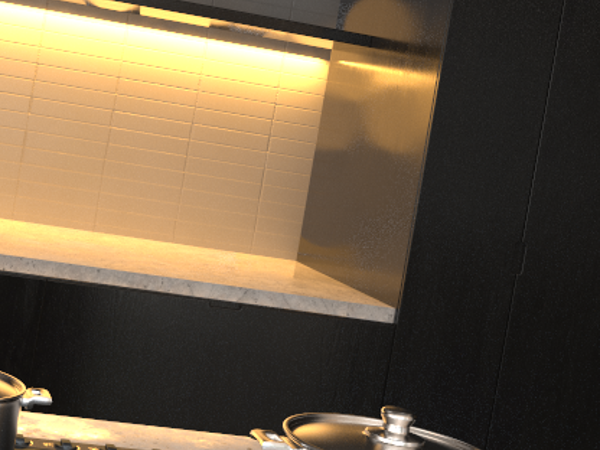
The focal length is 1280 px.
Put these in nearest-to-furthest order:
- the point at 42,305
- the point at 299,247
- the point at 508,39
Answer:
the point at 42,305 → the point at 508,39 → the point at 299,247

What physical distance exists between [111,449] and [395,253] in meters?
2.40

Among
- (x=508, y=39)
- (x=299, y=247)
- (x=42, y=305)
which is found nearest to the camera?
(x=42, y=305)

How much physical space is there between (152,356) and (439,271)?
0.93m

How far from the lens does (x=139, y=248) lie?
442cm

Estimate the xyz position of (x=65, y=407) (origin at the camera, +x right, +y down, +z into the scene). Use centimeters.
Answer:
(-68, 53, 373)

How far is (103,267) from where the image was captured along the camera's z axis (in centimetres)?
375

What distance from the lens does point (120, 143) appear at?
185 inches

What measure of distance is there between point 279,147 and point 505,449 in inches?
55.9

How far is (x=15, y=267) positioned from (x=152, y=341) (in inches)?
18.2

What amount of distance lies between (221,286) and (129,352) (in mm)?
341

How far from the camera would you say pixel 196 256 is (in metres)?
4.52

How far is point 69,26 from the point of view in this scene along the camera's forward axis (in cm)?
459

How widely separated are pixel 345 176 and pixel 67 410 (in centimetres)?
140

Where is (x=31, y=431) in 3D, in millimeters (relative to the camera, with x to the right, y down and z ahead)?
(-384, 297, 1818)

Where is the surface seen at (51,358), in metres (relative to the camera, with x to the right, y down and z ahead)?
(-0.72, 0.39, 3.69)

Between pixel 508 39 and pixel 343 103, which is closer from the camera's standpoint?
pixel 508 39

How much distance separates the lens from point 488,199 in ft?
13.3

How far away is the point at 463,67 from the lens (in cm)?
399

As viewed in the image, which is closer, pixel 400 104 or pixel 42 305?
pixel 42 305

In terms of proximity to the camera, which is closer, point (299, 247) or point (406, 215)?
point (406, 215)

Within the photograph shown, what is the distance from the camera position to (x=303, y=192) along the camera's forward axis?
195 inches

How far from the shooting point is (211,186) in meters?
4.83
